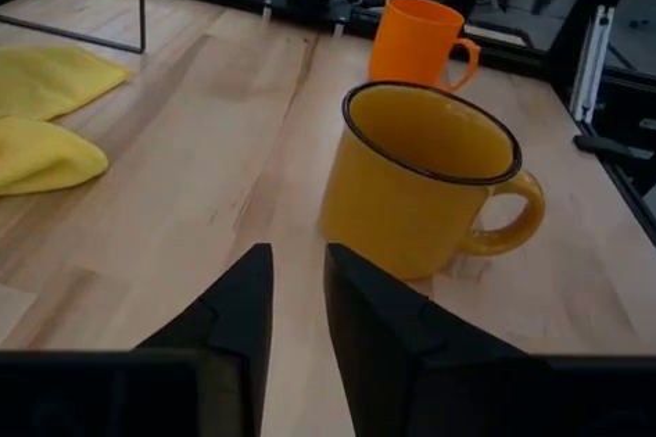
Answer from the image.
> If depth keying removed only the more distant of the amber mug at (418, 175) and the orange mug at (420, 25), would the orange mug at (420, 25) stay in the picture?
no
> If the true camera distance of the amber mug at (418, 175) were mistakenly recorded as the distance of the orange mug at (420, 25), would the recorded value for the orange mug at (420, 25) be too high or too low?
too low
> Rejecting the object shown lower in the frame, which of the amber mug at (418, 175) or the orange mug at (420, 25) would be chosen?
the orange mug
